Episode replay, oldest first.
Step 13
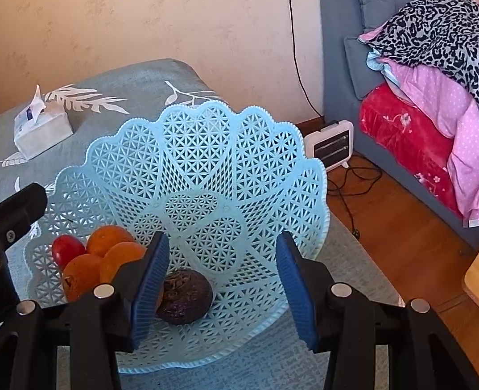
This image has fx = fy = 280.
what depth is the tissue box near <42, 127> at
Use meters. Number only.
0.324
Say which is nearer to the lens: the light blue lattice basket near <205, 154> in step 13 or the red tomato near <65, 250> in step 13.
red tomato
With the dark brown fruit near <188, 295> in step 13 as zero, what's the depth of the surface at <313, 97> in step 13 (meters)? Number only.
1.364
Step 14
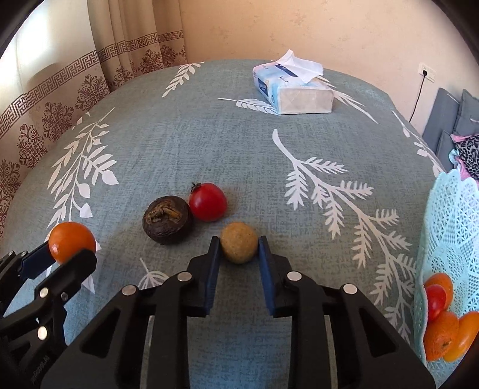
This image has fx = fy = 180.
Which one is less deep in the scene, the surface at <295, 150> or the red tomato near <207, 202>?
red tomato near <207, 202>
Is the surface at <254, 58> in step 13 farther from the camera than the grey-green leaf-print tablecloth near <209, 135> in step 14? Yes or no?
yes
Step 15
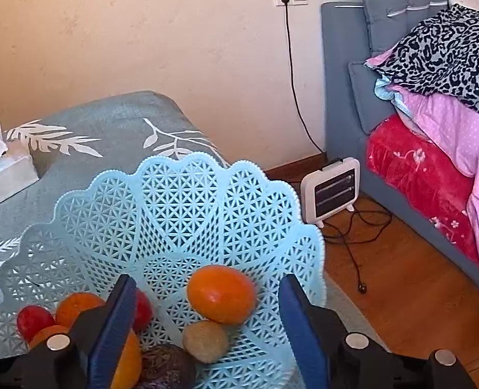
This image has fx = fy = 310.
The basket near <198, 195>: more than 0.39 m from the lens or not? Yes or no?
no
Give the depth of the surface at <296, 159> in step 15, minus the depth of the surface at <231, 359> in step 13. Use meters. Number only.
1.493
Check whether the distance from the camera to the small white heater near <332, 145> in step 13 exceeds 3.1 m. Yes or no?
no
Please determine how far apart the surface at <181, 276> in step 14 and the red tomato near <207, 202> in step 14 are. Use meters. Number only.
0.064
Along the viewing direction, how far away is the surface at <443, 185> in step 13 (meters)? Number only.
0.901
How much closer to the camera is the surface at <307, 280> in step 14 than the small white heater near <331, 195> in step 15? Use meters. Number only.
1.206
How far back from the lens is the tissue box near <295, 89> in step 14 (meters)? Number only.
0.205
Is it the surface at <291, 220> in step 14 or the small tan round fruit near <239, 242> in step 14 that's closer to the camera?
small tan round fruit near <239, 242> in step 14
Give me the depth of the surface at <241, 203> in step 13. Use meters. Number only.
0.221
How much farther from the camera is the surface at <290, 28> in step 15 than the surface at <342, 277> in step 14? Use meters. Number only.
1.153
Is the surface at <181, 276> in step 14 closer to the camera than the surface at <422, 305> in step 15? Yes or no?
yes
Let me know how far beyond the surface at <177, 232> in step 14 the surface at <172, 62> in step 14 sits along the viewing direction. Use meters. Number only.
0.655
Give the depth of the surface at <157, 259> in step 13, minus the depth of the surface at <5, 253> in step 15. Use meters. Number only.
-0.154
